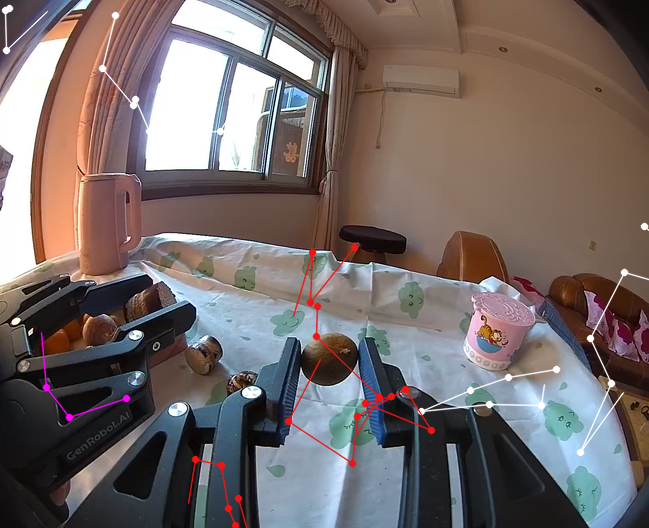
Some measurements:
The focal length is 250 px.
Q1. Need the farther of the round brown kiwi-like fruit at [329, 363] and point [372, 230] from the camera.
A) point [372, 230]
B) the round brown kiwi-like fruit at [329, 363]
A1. A)

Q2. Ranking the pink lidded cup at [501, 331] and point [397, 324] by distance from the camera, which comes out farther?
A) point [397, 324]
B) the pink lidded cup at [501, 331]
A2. A)

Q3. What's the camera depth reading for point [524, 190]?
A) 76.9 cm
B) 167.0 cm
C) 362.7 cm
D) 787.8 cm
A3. B)

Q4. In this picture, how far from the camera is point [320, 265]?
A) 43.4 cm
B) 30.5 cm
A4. A)

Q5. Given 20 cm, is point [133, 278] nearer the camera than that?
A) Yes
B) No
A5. A)

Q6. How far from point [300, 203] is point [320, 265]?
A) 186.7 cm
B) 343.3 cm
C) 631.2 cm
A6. A)

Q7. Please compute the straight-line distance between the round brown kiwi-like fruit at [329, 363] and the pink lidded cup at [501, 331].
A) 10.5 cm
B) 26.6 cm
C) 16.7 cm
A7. B)

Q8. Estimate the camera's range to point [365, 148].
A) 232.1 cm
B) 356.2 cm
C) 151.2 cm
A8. A)

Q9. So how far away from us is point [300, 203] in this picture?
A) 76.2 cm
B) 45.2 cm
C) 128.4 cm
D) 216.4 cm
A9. D)

